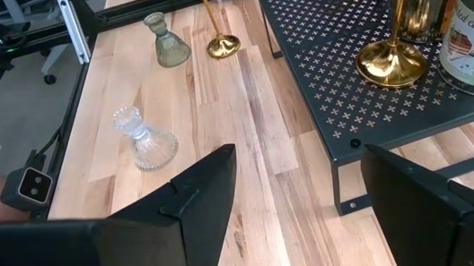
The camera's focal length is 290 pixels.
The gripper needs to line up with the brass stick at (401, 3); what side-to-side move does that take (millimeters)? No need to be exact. right by 97 millimeters
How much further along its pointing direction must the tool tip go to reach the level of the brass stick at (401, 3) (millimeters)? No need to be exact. approx. 169 millimeters
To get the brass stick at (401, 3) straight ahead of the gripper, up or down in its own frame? up
